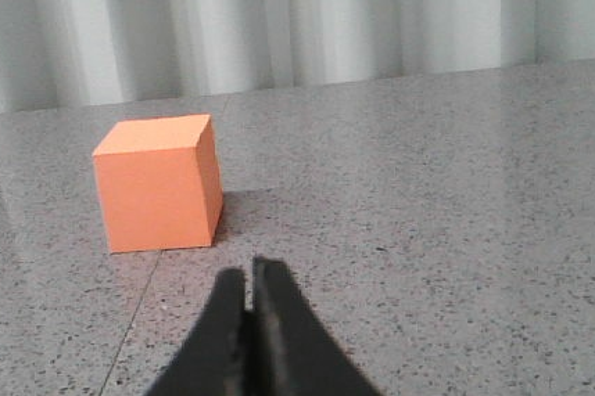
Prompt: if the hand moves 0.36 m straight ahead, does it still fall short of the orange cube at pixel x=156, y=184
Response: Nope

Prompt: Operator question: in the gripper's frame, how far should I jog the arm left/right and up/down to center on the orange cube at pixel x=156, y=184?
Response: Left: 0.053 m / down: 0.094 m

